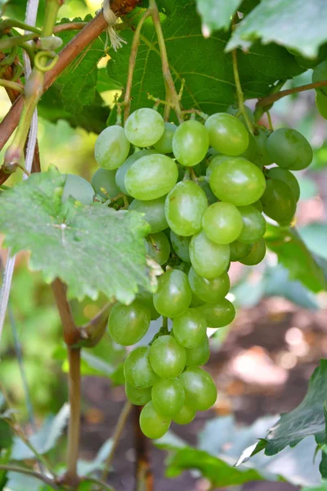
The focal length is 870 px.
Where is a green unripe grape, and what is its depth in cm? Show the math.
Pixel: (237, 182)
Edge pixels: (210, 177), (265, 187)
Span in the image = √((265 - 210)² + (187 - 177)²) = 56 px
Physical span ≈ 2.5 cm
Distance from the camera = focal length · physical span / span in the image = 870 · 2.5 / 56 = 38.8 cm
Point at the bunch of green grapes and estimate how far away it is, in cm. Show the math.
Pixel: (192, 239)
Edge pixels: (153, 435), (217, 114)
Span in the image = √((217 - 153)² + (435 - 114)²) = 327 px
Physical span ≈ 15.6 cm
Distance from the camera = focal length · physical span / span in the image = 870 · 15.6 / 327 = 41.5 cm
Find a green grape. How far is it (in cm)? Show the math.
Pixel: (185, 208)
Edge pixels: (182, 236), (189, 181)
Span in the image = √((189 - 182)² + (236 - 181)²) = 55 px
Physical span ≈ 2.5 cm
Distance from the camera = focal length · physical span / span in the image = 870 · 2.5 / 55 = 39.5 cm
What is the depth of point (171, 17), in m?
0.462
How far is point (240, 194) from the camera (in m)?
0.393
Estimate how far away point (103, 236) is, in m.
0.364
